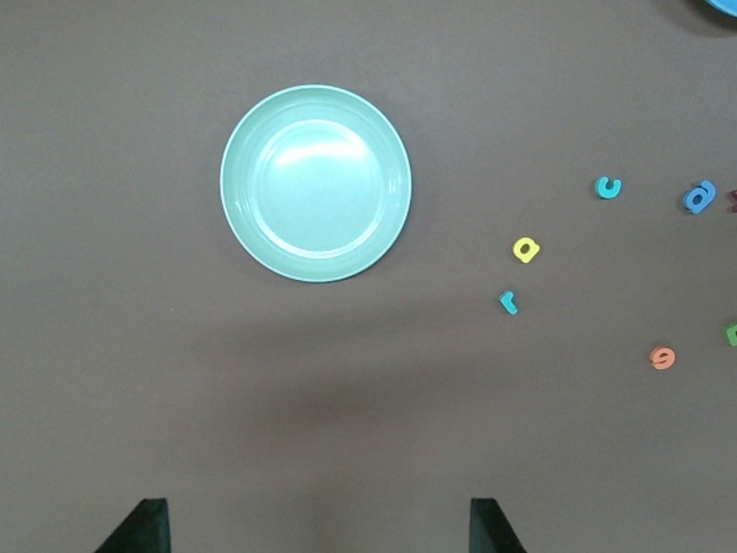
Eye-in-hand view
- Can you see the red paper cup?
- No
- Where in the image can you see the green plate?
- column 315, row 181
